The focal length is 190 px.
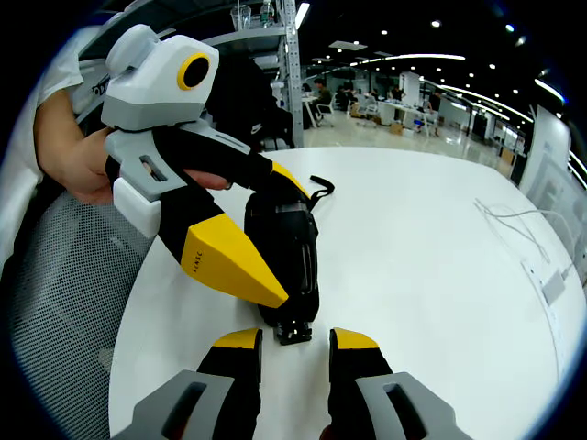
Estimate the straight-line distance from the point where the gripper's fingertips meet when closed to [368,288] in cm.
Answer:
7.3

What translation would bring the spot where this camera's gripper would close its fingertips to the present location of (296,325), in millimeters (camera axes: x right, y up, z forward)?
(-4, -4, 1)

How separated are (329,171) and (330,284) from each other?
8.91 inches

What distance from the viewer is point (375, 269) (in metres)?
0.18

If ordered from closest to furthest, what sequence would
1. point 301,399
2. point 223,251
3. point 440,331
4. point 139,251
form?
1. point 223,251
2. point 301,399
3. point 440,331
4. point 139,251

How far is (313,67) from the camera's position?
3.75 metres

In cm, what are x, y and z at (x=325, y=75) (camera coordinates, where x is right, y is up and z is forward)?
(76.6, 415.9, 386.0)

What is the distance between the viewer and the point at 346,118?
12.472 ft

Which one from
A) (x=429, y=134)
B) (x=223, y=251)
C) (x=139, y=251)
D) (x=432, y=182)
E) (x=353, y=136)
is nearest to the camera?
(x=223, y=251)

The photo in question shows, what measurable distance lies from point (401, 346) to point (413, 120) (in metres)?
4.59

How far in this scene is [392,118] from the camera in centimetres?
329.5

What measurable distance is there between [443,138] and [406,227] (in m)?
4.88

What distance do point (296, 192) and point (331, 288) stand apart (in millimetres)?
88

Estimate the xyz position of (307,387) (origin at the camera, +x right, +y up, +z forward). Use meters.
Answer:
(0.008, -0.109, 0.105)

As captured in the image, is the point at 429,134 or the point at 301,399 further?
the point at 429,134

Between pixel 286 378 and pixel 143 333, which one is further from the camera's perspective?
pixel 143 333

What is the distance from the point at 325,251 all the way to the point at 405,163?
332 millimetres

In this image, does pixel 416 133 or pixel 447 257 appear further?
pixel 416 133

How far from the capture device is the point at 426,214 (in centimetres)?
23.8

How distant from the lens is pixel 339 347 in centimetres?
7.8

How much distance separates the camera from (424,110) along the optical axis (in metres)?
3.09

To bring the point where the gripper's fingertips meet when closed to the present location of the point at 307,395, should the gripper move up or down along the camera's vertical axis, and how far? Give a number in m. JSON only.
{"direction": "down", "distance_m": 0.052}

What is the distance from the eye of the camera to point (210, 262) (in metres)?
0.07

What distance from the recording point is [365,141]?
8.537 feet

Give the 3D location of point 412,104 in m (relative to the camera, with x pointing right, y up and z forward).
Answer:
(2.952, 3.276, 3.475)

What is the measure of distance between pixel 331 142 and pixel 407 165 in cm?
249.5

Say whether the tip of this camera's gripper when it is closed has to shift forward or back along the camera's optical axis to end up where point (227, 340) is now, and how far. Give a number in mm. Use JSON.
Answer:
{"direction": "back", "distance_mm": 40}
